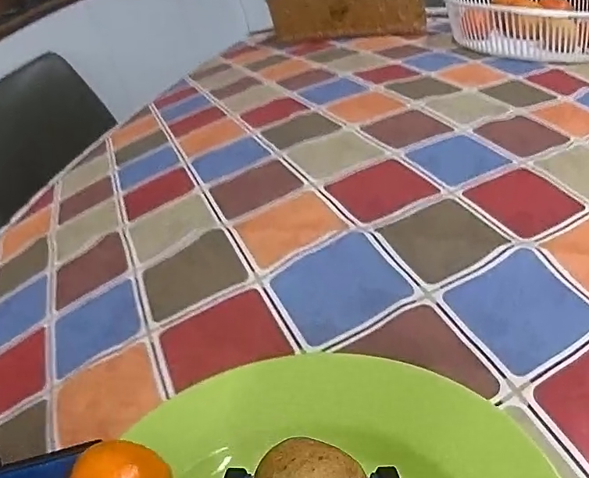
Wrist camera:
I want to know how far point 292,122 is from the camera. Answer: Roughly 49.8 cm
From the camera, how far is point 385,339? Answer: Roughly 23.8 cm
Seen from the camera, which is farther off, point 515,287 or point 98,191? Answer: Point 98,191
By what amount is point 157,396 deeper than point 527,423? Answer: Roughly 6.2 cm
